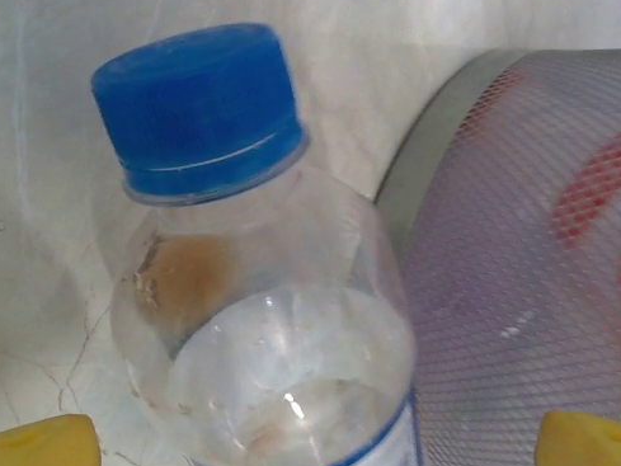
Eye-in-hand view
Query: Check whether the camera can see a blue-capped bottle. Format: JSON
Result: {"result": true}
